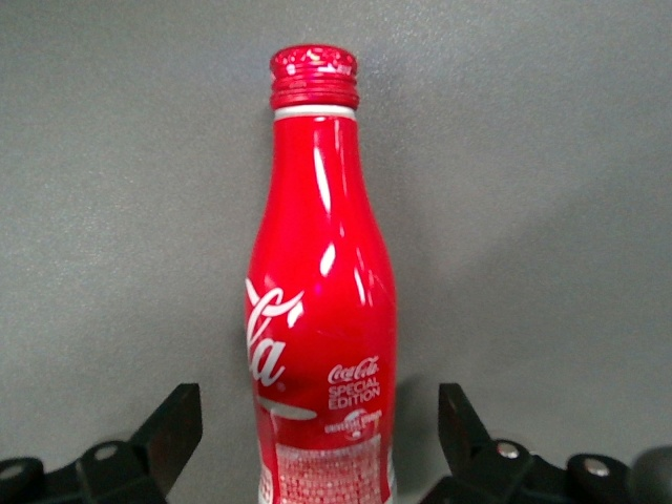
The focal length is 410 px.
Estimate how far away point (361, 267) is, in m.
0.12
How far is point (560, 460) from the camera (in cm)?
18.4
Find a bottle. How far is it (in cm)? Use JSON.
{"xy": [320, 305], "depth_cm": 11.7}
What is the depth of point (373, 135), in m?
0.16
